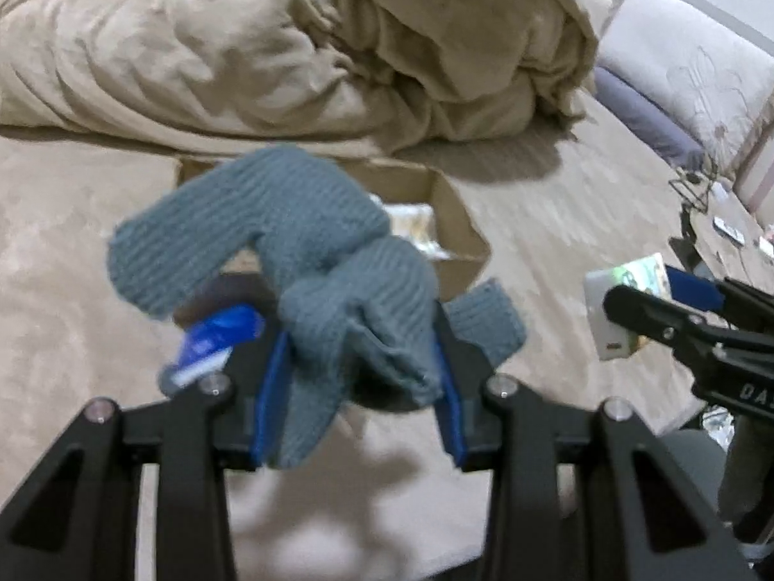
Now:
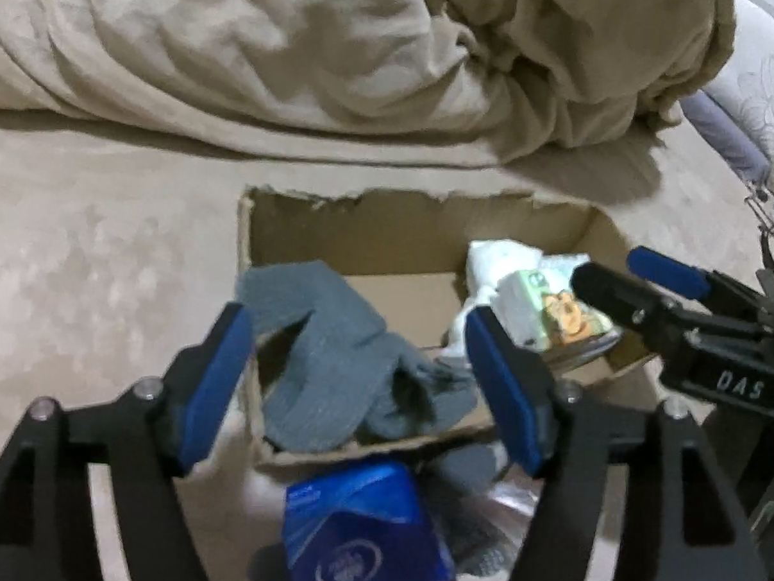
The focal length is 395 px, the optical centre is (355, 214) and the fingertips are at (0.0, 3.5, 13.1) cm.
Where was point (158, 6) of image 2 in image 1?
[131, 53]
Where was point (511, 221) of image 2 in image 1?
[356, 180]
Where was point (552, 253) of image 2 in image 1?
[393, 202]
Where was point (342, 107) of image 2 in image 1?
[254, 117]
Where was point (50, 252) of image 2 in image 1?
[59, 213]
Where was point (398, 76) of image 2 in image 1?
[289, 93]
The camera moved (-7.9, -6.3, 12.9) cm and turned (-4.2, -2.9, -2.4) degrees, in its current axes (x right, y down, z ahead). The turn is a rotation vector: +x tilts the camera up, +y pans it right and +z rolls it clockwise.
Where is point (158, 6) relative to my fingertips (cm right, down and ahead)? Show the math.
In image 1: (131, 53)
Lens distortion: too large to triangulate
Estimated depth ≈ 24.3 cm
Right of the camera ≈ -15.0 cm
Down from the camera ≈ -15.9 cm
Offset = (right, down, depth) − fingertips = (-15.0, -15.9, 24.3) − (0.0, 3.5, 13.1) = (-15.0, -19.4, 11.2) cm
Between the fingers? no
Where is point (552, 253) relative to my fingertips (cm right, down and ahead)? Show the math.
In image 1: (393, 202)
Lens distortion: too large to triangulate
Estimated depth ≈ 27.5 cm
Right of the camera ≈ 15.1 cm
Down from the camera ≈ 3.0 cm
Offset = (right, down, depth) − fingertips = (15.1, 3.0, 27.5) − (0.0, 3.5, 13.1) = (15.1, -0.5, 14.4) cm
Between the fingers? no
